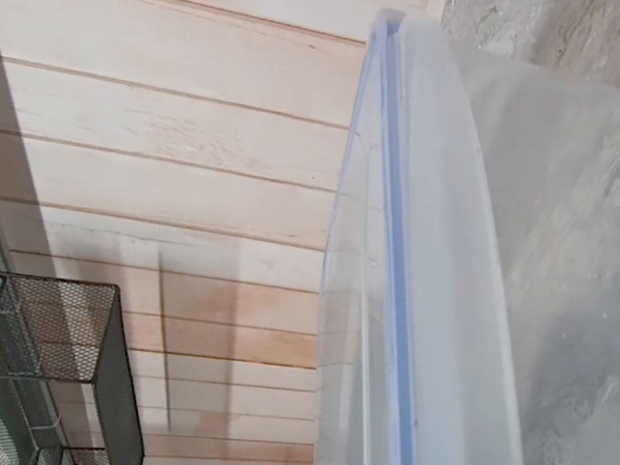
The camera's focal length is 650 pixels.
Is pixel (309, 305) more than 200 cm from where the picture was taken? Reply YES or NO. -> NO.
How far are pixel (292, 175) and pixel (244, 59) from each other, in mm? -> Around 113 mm.
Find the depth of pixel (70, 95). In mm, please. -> Around 636 mm.
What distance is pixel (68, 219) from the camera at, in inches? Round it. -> Around 29 in.
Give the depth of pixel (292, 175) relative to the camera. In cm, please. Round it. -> Around 66 cm.
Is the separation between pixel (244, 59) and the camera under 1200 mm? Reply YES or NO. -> YES.
